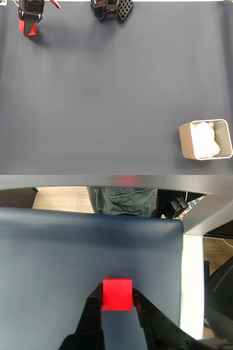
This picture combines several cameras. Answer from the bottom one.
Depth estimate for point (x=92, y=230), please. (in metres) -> 0.157 metres.
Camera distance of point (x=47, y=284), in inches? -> 6.1 inches.
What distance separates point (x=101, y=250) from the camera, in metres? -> 0.156 metres.
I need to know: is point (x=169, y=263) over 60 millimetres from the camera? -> Yes.
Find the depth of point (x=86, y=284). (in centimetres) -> 15.3 centimetres.
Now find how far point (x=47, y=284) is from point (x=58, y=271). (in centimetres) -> 2.9 centimetres.
